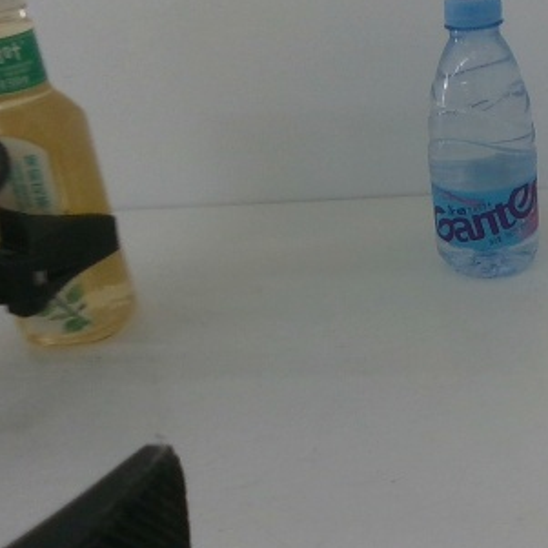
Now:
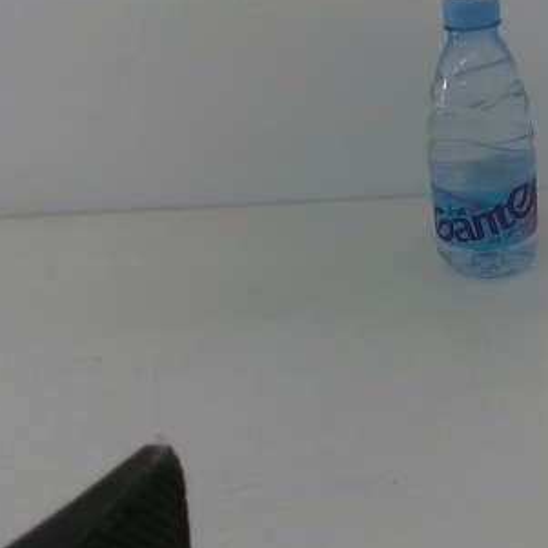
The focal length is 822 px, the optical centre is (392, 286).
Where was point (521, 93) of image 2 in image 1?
[522, 93]
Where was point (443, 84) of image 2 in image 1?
[444, 83]
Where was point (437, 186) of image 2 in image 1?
[438, 186]
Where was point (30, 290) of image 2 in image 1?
hidden
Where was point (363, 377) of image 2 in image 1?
[363, 377]
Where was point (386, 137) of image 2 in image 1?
[387, 136]
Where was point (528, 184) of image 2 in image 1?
[529, 184]
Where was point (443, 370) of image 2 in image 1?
[443, 370]
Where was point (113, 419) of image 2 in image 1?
[112, 418]
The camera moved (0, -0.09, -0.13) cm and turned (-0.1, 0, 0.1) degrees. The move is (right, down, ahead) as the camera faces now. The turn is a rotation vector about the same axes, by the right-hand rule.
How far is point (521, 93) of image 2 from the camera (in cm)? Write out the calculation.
Match in image 1: (522, 93)
Lens distortion: small
Corrected for the turn = (522, 93) rotated by (0.1, 0, -0.1) degrees = (522, 91)
Shift in y = 91 − 93 = -2 px, too small to triangulate
Estimated depth ≈ 47.8 cm
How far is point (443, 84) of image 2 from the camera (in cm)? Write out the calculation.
Match in image 1: (444, 83)
Lens distortion: small
Corrected for the turn = (444, 83) rotated by (0.1, 0, -0.1) degrees = (444, 81)
Shift in y = 81 − 84 = -3 px, too small to triangulate
Estimated depth ≈ 47.2 cm
